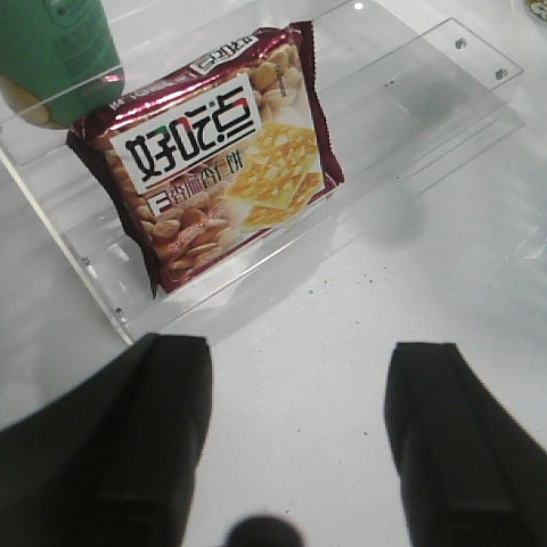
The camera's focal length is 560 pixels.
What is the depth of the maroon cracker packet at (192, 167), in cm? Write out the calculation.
Physical size ≈ 13.4 cm
Endpoints: (118, 209), (317, 98)
Apparent size = √((317 - 118)² + (209 - 98)²) = 228 px
Distance = focal length · physical size / apparent size = 560 · 13.4 / 228 = 32.9 cm
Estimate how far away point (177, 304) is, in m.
0.36
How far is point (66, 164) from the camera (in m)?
0.42
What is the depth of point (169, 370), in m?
0.10
